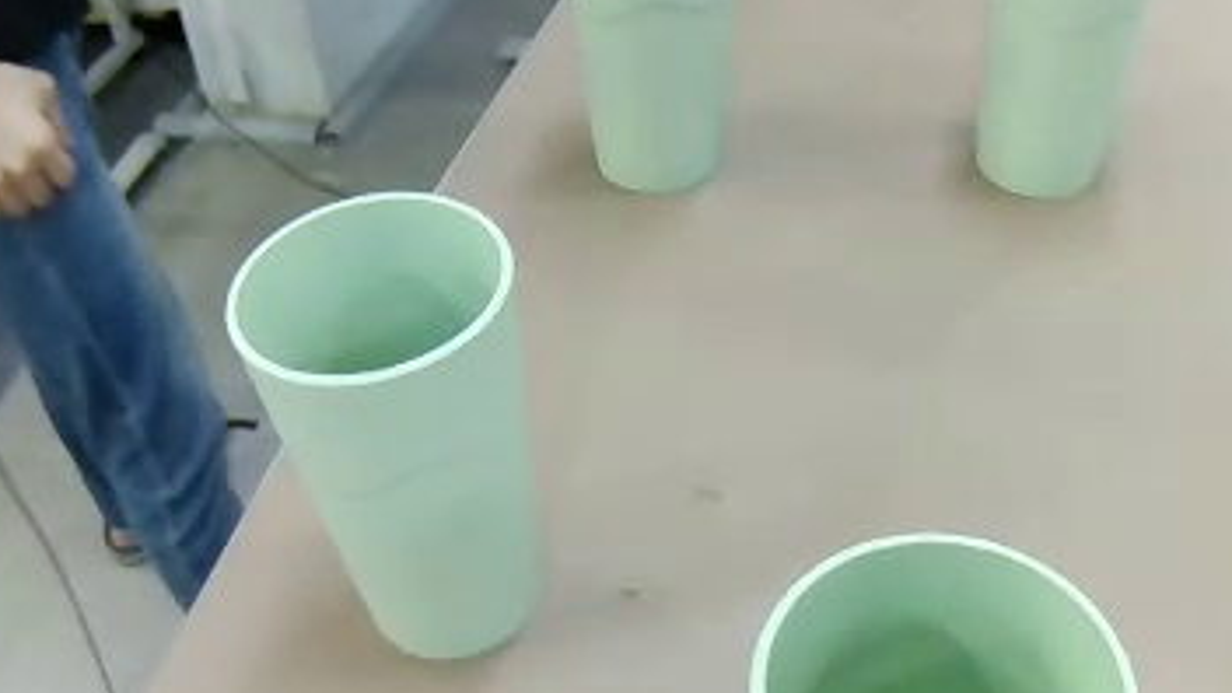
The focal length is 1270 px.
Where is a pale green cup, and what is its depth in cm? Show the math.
Location: (369, 316)
Edge pixels: (281, 438), (521, 416)
Span in the image = √((521 − 281)² + (438 − 416)²) = 241 px
Actual span ≈ 7.5 cm
Distance = focal length × actual span ÷ span in the image = 1270 × 7.5 ÷ 241 = 39.5 cm
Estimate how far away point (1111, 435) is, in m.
0.536
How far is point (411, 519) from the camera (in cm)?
39.9
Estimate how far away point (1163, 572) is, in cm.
49.0
